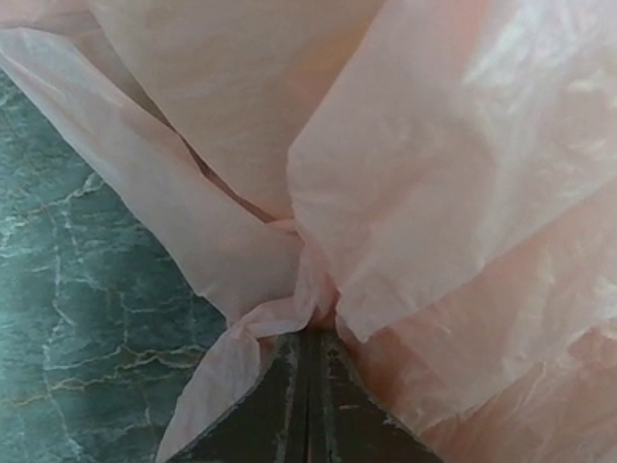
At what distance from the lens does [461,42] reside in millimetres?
88

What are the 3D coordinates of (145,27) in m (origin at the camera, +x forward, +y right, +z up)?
(0.135, -0.031, 0.039)

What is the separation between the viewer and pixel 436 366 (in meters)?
0.118

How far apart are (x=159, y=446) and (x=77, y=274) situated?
0.131 feet

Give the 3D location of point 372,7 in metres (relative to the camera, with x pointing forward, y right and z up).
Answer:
(0.135, 0.013, 0.043)

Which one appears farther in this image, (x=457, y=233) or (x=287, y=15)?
(x=287, y=15)

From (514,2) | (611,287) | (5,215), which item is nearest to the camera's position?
(514,2)

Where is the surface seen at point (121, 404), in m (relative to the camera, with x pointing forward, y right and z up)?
(0.141, -0.038, -0.036)

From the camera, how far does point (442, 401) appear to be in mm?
119

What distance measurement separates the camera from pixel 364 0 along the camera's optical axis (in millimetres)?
135

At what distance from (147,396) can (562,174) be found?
3.69 inches

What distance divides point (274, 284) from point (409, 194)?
0.048 metres

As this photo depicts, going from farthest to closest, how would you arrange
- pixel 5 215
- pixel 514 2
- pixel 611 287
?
1. pixel 5 215
2. pixel 611 287
3. pixel 514 2

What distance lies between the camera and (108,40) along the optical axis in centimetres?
13.4

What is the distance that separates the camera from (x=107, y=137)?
0.442 feet

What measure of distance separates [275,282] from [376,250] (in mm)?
39

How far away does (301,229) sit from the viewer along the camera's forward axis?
11.8 centimetres

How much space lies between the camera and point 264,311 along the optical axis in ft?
0.461

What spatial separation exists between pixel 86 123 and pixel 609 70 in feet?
0.306

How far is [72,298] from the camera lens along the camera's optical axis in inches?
5.40

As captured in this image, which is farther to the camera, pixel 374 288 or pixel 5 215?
pixel 5 215

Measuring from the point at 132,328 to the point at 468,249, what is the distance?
0.244 ft

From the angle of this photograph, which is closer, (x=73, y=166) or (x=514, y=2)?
(x=514, y=2)
